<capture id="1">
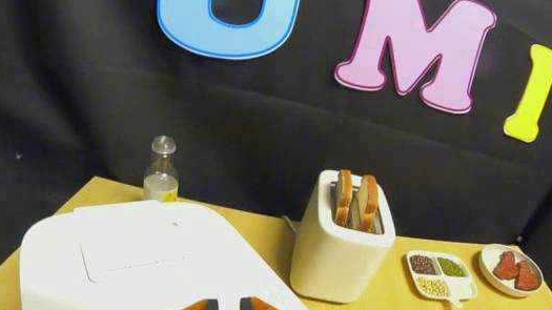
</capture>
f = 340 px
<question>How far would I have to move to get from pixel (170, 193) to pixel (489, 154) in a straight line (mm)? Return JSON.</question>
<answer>{"value_mm": 767}</answer>
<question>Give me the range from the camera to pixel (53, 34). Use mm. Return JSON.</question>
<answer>{"value_mm": 557}</answer>
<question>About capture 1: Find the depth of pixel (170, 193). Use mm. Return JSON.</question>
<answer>{"value_mm": 571}</answer>
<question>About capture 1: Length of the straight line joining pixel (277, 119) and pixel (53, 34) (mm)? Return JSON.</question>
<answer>{"value_mm": 529}</answer>
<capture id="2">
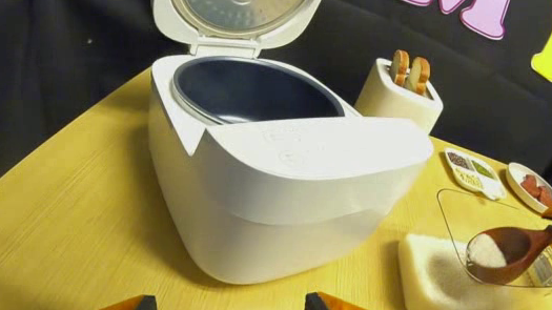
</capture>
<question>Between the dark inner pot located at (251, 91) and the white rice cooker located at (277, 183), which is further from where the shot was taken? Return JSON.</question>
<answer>{"value": "dark inner pot"}</answer>
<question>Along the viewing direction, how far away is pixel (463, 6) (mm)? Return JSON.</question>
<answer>{"value_mm": 691}</answer>
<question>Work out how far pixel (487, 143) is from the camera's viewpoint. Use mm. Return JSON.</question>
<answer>{"value_mm": 881}</answer>
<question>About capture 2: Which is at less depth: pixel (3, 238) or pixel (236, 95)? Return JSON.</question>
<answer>{"value": "pixel (3, 238)"}</answer>
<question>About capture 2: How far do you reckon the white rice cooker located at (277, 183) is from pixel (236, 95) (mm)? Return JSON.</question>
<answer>{"value_mm": 297}</answer>
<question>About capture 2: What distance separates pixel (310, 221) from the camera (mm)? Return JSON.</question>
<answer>{"value_mm": 252}</answer>
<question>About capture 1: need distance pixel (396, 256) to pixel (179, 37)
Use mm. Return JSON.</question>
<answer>{"value_mm": 694}</answer>
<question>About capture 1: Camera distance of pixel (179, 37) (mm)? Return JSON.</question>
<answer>{"value_mm": 622}</answer>
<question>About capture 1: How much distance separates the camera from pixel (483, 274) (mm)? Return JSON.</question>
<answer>{"value_mm": 619}</answer>
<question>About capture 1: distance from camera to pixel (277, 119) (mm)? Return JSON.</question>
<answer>{"value_mm": 696}</answer>
